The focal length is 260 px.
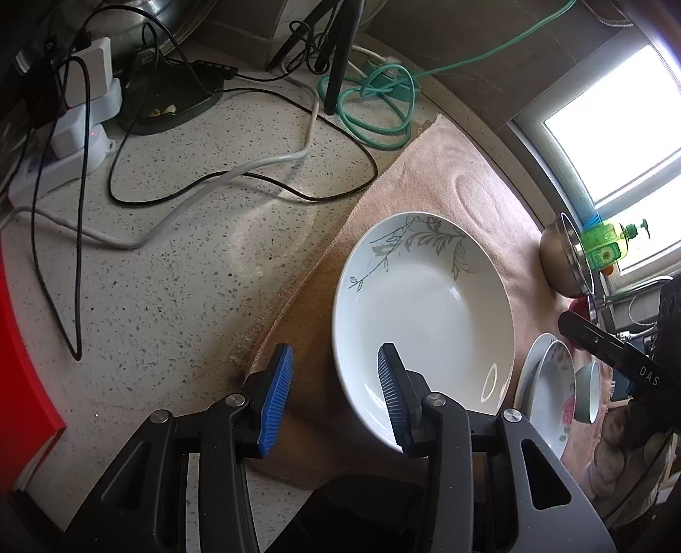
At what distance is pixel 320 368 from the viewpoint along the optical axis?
0.503 ft

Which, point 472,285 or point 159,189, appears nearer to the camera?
point 159,189

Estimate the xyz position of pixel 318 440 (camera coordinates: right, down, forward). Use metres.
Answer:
(-0.012, 0.107, 0.155)

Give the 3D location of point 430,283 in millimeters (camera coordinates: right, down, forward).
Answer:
(78, 1, 206)

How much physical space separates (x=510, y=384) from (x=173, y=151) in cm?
40.6

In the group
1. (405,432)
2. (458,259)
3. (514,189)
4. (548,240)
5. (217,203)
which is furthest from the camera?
(514,189)

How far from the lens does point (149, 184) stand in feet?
0.552

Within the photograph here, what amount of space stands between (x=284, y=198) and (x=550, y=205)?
607 millimetres

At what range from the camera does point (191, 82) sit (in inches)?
7.73

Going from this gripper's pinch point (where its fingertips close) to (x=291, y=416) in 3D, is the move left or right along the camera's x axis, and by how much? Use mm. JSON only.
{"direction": "left", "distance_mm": 28}

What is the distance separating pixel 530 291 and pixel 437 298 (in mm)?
195

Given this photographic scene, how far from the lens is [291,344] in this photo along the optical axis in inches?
5.90

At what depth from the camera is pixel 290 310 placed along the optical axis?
0.153m

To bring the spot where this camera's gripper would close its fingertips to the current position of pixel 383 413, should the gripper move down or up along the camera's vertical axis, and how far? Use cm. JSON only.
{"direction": "down", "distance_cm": 4.9}

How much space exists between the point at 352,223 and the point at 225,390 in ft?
0.483

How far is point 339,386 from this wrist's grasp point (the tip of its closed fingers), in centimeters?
3.9

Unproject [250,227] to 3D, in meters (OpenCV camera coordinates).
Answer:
(-0.067, -0.043, 0.195)

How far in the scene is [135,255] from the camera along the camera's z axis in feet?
0.497

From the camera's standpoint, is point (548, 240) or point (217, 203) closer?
point (217, 203)

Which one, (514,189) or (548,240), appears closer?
(548,240)

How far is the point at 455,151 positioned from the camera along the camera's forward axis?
304 millimetres

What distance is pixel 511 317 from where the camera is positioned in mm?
201

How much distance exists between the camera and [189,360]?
149mm

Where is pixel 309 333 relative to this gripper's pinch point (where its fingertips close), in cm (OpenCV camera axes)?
(-1.6, -0.4, 2.6)

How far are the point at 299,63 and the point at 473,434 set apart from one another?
36.6cm

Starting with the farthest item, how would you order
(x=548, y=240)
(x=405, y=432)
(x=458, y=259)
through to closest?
1. (x=548, y=240)
2. (x=458, y=259)
3. (x=405, y=432)

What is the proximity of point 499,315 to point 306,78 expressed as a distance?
38.4 centimetres
